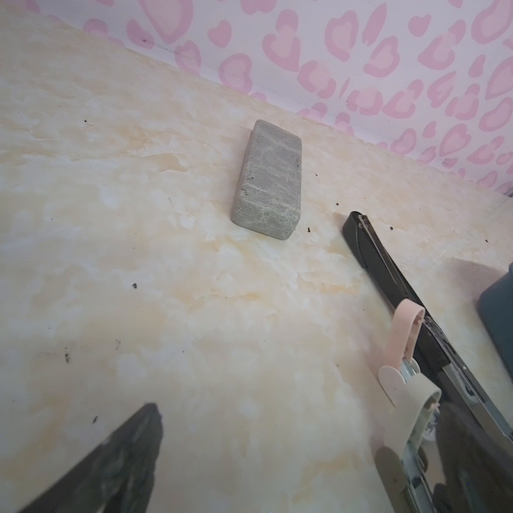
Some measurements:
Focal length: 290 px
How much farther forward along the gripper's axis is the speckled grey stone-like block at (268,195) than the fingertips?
Around 8.8 inches forward.
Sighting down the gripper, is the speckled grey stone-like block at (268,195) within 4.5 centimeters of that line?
Yes
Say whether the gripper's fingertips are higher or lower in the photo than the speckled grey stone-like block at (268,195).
In the photo, the gripper's fingertips appear lower than the speckled grey stone-like block at (268,195).
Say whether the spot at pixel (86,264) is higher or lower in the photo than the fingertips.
The spot at pixel (86,264) is higher in the photo.
